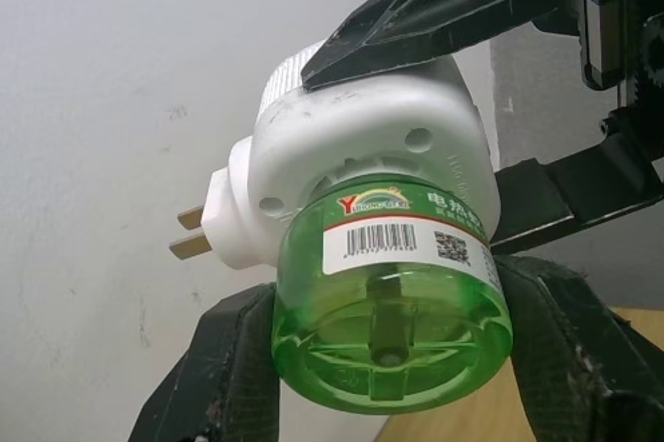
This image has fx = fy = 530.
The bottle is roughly 37 millimeters across.
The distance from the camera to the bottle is 85 millimeters.
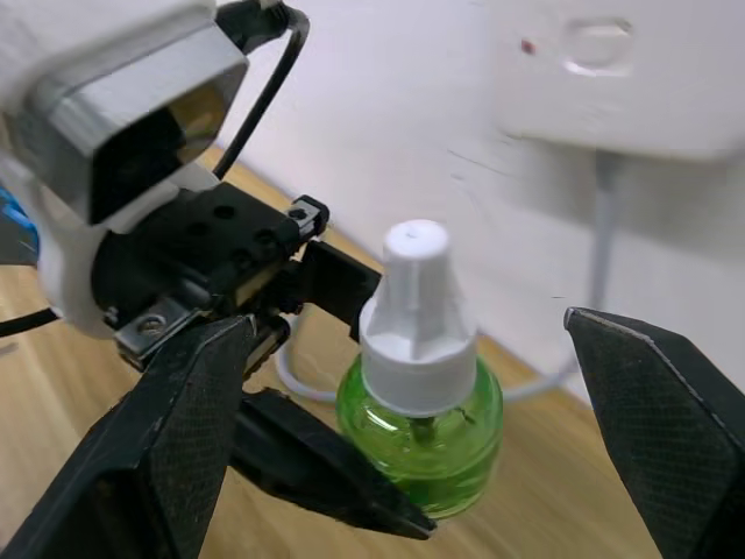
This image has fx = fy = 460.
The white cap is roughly 25 millimeters across.
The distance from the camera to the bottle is 100 millimeters.
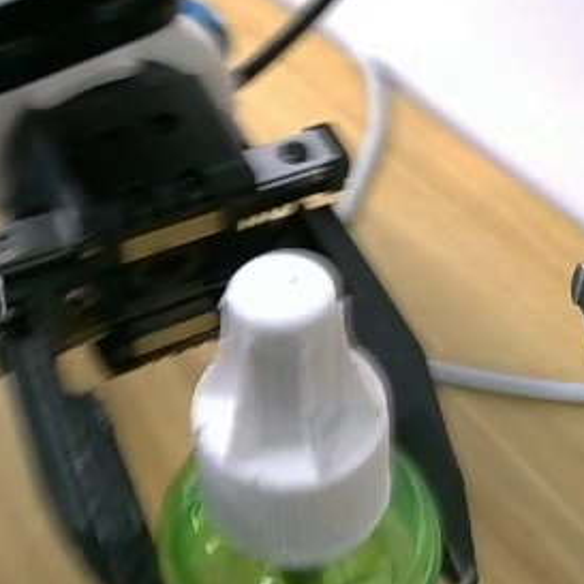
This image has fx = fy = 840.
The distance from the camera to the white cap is 103 millimeters.
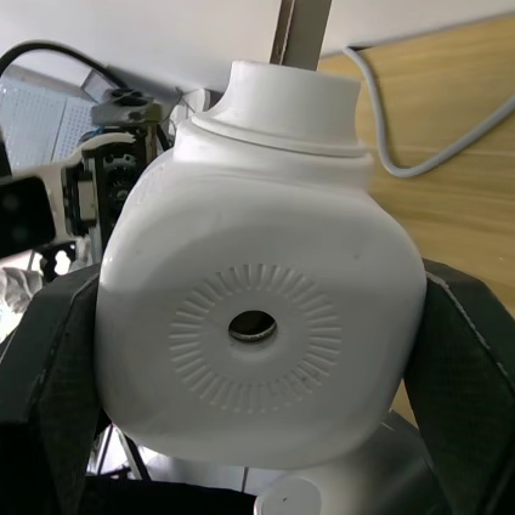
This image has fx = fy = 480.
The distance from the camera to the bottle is 80 millimeters.
